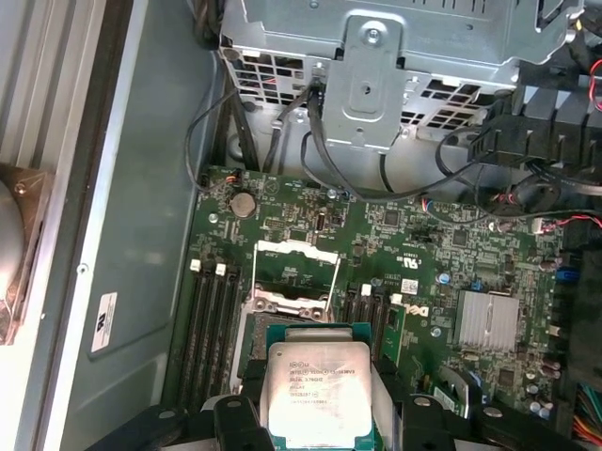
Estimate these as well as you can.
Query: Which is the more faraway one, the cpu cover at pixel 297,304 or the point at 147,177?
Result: cpu cover at pixel 297,304
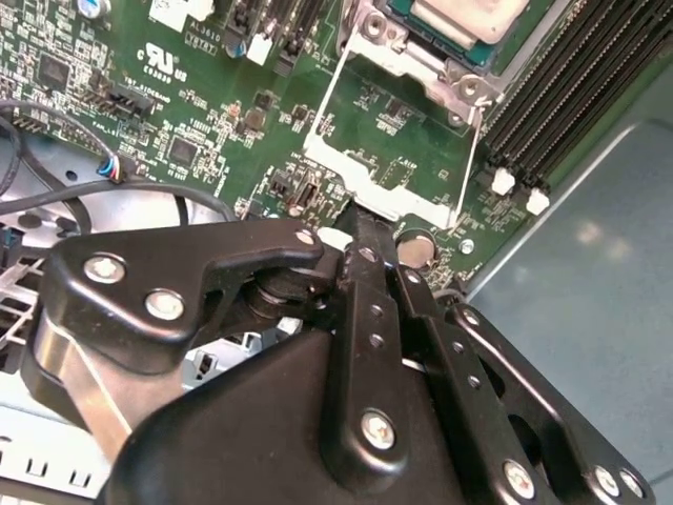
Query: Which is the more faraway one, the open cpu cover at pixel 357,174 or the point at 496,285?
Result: point at 496,285
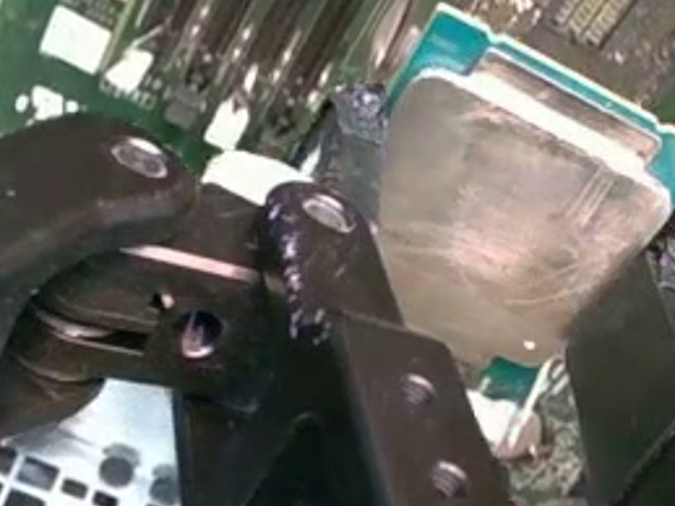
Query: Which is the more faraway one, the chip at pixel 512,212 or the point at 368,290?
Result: chip at pixel 512,212
